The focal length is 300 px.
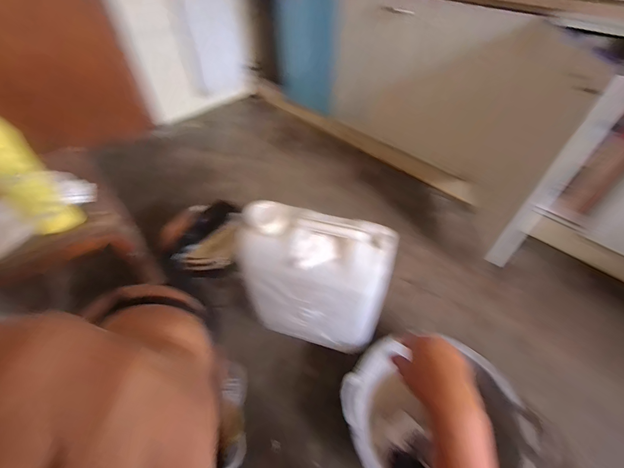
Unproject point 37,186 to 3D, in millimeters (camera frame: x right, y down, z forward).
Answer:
(-518, -91, 563)

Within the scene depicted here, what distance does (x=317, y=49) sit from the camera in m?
1.382

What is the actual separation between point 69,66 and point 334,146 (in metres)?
1.304

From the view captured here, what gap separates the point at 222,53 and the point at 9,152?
1.398m

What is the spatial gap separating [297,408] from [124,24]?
1.833m

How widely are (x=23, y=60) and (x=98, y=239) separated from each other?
3.829 feet

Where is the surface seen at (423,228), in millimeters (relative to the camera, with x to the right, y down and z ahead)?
(467, -25, 1250)

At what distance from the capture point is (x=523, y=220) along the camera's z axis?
83.2cm

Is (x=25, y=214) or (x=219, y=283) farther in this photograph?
(x=219, y=283)

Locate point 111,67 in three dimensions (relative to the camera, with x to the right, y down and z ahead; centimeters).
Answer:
(-104.2, -86.7, 155.4)

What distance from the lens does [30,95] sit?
1349mm

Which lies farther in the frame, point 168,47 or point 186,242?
point 168,47

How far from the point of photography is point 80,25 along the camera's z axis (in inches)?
52.80

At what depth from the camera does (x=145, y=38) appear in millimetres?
1509

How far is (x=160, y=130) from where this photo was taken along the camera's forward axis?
1742 mm

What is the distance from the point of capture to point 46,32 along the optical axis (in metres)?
1.248

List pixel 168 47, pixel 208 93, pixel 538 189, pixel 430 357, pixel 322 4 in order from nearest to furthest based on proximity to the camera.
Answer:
pixel 430 357, pixel 538 189, pixel 322 4, pixel 168 47, pixel 208 93

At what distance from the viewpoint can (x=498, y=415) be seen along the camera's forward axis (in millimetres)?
695

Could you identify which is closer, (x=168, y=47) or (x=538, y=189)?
(x=538, y=189)

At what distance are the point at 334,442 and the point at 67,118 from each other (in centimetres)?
188.7

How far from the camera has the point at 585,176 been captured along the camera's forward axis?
1.031m

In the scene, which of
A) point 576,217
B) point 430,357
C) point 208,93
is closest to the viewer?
point 430,357

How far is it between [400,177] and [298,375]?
0.943 meters
